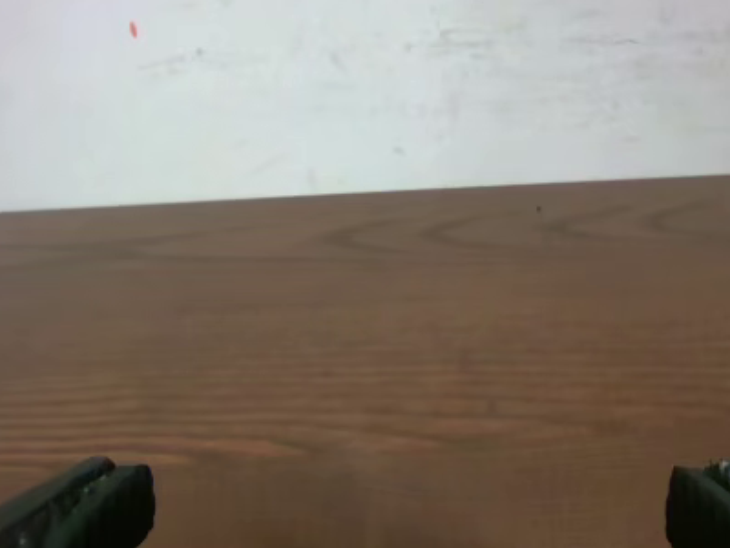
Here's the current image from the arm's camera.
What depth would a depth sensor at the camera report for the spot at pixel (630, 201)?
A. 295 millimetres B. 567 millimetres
B. 567 millimetres
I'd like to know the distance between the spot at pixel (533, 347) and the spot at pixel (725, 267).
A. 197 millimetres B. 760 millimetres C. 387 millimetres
A. 197 millimetres
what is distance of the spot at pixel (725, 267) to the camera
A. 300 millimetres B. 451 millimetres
B. 451 millimetres
